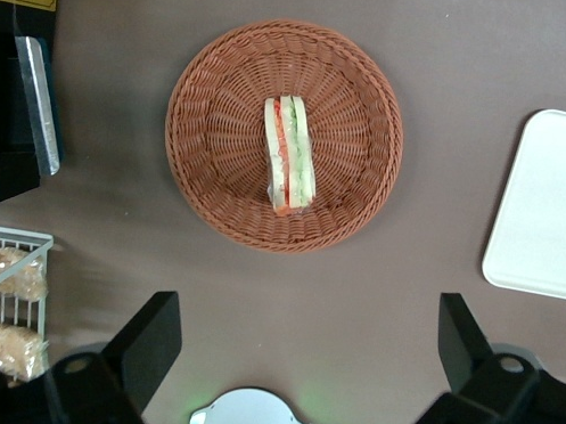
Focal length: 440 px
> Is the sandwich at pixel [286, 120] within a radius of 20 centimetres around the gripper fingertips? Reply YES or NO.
NO.
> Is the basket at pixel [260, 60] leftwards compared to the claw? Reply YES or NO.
YES.
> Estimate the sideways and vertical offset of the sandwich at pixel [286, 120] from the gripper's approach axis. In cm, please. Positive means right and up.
[-5.8, 3.5]
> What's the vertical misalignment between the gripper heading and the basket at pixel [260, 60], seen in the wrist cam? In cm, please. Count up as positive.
10.7
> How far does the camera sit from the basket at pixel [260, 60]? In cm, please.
56.4
